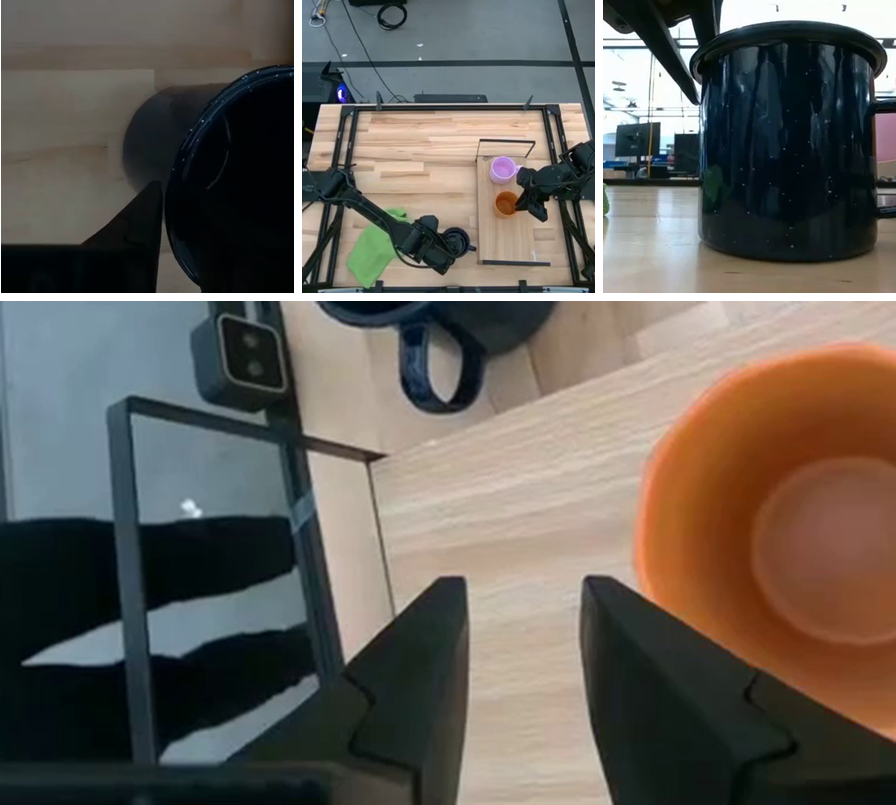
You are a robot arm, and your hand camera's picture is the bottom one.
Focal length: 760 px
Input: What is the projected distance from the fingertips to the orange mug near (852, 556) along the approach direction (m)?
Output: 0.121
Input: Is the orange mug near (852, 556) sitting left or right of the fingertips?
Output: right
